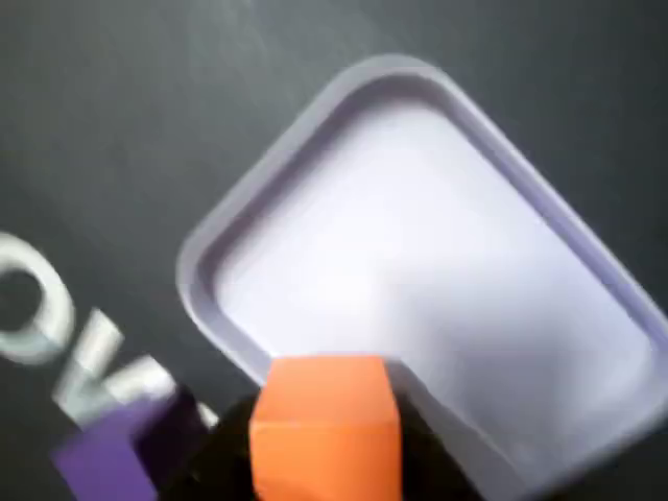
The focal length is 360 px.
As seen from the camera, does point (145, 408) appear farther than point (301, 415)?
Yes

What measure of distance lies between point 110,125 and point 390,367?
0.318ft

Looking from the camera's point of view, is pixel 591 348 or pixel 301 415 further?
pixel 591 348

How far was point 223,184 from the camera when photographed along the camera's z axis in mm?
93

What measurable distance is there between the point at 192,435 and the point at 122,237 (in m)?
0.060

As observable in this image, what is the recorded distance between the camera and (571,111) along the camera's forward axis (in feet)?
0.266

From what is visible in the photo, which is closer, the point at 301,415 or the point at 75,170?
the point at 301,415

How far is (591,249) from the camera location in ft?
0.266

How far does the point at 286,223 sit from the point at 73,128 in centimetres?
6.0

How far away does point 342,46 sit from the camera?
8.2 cm

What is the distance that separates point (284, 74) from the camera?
0.279 feet

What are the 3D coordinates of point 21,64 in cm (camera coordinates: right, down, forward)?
(-7.9, -4.9, 9.0)

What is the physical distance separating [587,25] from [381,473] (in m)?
0.102

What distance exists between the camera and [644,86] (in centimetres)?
7.8

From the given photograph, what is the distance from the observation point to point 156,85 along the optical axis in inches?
3.48

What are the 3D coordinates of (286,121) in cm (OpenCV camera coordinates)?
(-1.1, -3.2, 8.7)

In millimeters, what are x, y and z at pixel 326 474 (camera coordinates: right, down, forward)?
(-1, 42, 71)

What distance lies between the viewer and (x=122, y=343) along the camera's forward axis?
0.108 metres

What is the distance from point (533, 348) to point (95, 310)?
122 mm

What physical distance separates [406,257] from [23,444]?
14.5cm

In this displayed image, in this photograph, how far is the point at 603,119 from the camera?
8.1cm
